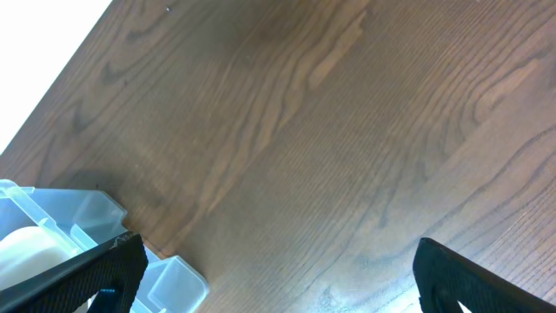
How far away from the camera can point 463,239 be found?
1.064ft

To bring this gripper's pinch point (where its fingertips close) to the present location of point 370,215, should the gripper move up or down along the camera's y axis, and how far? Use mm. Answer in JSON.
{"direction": "down", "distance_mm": 39}

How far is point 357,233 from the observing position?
1.151ft

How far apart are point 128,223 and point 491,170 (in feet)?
1.610

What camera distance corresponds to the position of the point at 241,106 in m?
0.392

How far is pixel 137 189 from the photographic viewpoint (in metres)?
0.424

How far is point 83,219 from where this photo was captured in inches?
14.24

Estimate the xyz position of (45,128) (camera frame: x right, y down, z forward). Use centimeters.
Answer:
(-38.7, -4.6, 46.9)

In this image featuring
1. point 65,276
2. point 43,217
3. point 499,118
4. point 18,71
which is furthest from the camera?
point 18,71

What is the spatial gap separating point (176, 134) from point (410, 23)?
13.62 inches

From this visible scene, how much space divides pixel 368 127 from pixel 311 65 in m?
0.110

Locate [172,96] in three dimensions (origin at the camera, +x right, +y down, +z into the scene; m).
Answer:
(-0.153, -0.088, 0.418)

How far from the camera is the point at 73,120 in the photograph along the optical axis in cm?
45.7

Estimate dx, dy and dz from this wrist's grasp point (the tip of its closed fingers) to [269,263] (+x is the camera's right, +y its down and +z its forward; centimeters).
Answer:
(-0.7, 10.9, 27.9)

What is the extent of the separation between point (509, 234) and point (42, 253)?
545 mm

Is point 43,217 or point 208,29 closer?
point 43,217

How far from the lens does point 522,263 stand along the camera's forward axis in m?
0.311

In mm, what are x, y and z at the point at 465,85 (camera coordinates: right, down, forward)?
(225, -83, 331)

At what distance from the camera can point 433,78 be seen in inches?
13.34

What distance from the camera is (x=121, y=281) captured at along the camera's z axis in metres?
0.085

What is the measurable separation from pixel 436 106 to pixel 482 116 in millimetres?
51

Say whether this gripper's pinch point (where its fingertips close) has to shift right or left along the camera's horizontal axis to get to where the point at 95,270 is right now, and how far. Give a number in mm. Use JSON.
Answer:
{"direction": "left", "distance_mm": 48}

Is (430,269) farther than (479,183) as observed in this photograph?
No

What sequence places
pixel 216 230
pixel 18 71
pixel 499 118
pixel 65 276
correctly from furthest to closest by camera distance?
pixel 18 71 → pixel 216 230 → pixel 499 118 → pixel 65 276

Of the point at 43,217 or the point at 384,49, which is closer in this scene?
the point at 43,217

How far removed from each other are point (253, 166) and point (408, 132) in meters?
0.202

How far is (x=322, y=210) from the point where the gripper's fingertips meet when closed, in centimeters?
27.6
